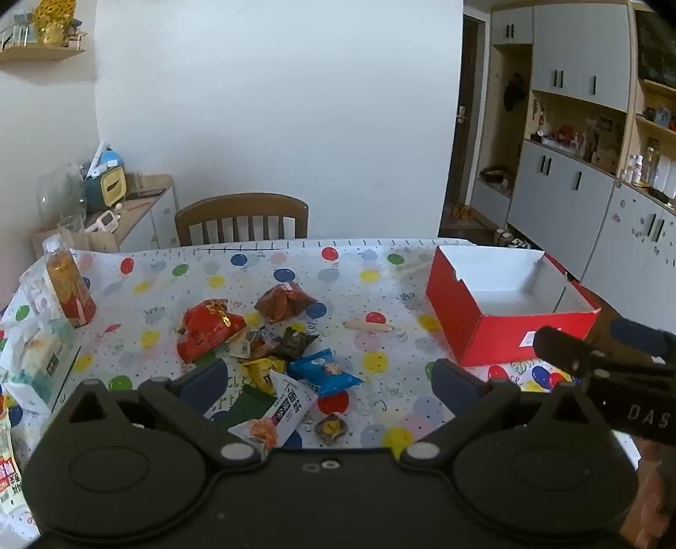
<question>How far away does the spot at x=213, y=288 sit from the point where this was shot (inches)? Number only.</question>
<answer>24.0</answer>
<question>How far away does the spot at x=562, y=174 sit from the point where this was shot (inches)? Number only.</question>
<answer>68.6</answer>
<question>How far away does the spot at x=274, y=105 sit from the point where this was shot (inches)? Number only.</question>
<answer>43.8</answer>
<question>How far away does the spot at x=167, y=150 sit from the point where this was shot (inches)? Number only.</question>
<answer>44.2</answer>
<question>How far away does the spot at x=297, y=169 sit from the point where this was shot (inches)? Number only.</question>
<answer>50.7</answer>
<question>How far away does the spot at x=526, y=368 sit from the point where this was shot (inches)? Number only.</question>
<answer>17.6</answer>
